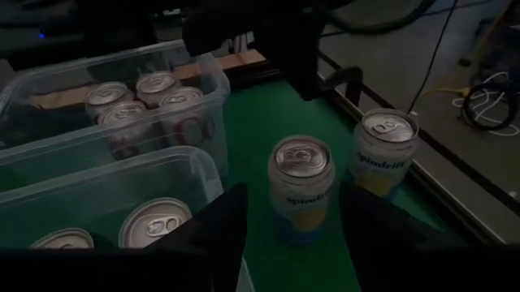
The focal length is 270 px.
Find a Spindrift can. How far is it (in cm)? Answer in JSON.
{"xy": [387, 129], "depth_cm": 27.2}
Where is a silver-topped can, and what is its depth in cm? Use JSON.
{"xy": [71, 238], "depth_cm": 20.1}
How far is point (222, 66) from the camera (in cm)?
63.8
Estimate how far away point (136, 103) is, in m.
0.328
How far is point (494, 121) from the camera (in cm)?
168.6
